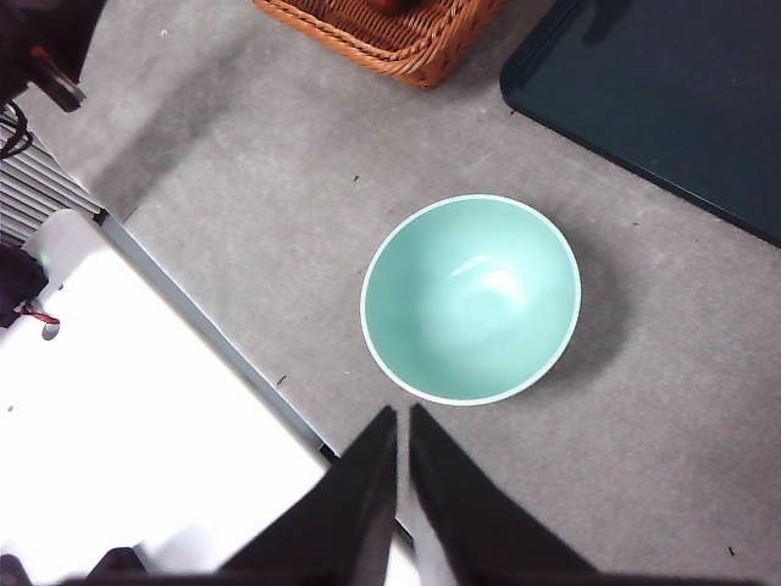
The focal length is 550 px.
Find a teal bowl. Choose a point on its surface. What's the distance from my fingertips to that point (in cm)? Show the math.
Where the fingertips would meet: at (404, 423), depth ≈ 12.3 cm
Teal bowl: at (472, 299), depth ≈ 35.4 cm
Ahead = object depth - fingertip depth = 35.4 - 12.3 = 23.1 cm
Right of the fingertips ≈ 4.6 cm
Down from the fingertips ≈ -2.4 cm
Distance = √(ahead² + right² + down²) = √(23.1² + 4.6² + (-2.4)²) = 23.7 cm
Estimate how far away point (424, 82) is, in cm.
40.4
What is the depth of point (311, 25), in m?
0.395
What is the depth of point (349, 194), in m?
0.412
